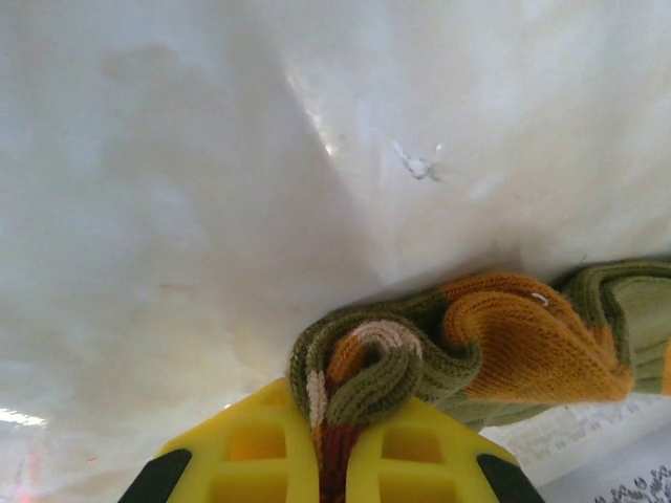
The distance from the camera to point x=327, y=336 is 8.5 cm.
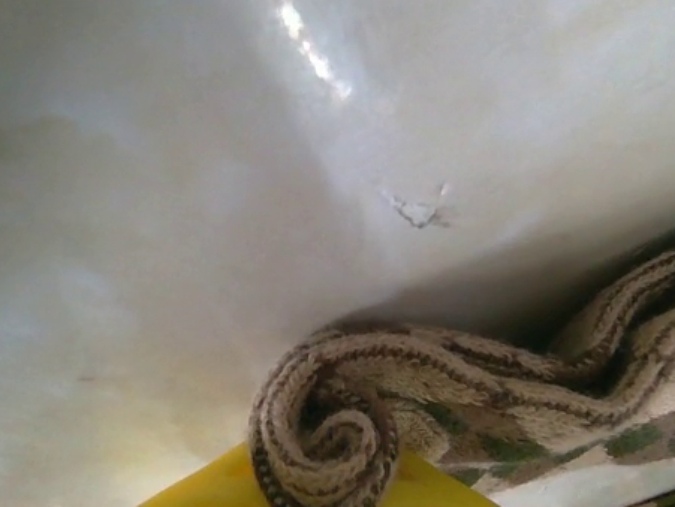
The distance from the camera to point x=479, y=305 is 9.2 cm.
